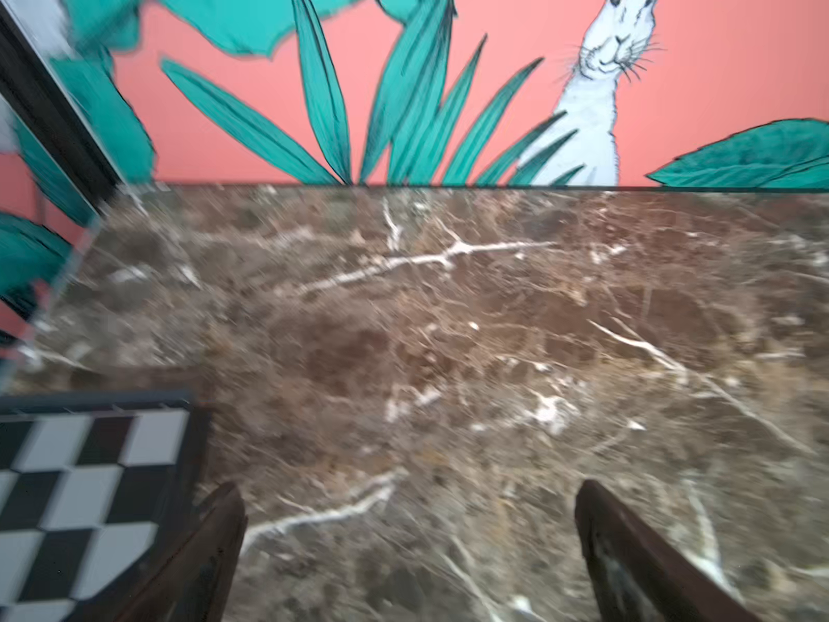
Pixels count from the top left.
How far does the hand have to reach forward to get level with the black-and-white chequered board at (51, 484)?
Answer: 6.3 cm forward.
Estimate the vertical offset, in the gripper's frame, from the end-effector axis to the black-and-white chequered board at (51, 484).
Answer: Shift 7.8 cm down.
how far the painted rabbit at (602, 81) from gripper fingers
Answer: 43.2 cm away.
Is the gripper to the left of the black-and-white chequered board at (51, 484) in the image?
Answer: No
